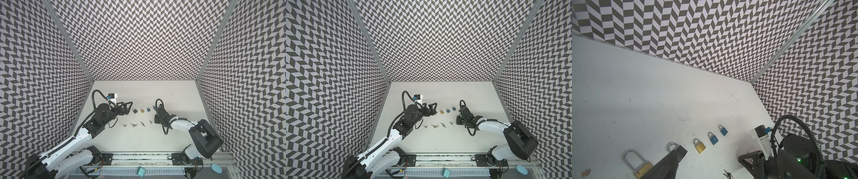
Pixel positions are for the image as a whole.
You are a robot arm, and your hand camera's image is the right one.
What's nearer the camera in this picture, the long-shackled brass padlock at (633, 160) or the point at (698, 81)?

The long-shackled brass padlock at (633, 160) is the nearer one.

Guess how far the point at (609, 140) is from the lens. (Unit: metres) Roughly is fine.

0.22 metres from the camera.

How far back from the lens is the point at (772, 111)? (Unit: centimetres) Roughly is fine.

Roughly 78 centimetres from the viewpoint.

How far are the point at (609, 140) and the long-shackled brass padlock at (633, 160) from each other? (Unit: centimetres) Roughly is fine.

It's about 7 centimetres.

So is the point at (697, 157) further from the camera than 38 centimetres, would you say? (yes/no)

no

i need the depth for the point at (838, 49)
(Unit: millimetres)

The camera is 524 millimetres from the point at (838, 49).

